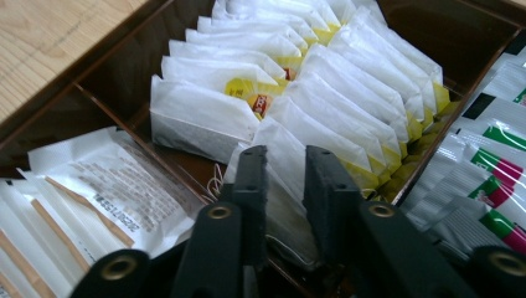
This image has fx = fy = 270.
Operator: Left or right: which way does the white tea bag seen at x=205, y=132 travel to reach the brown divided tray seen at x=463, y=31 in this shot?
Robot: right
Operator: quick one: in the image, would the brown divided tray seen at x=463, y=31 go down or up to get to the white tea bag seen at x=205, y=132?
Robot: down
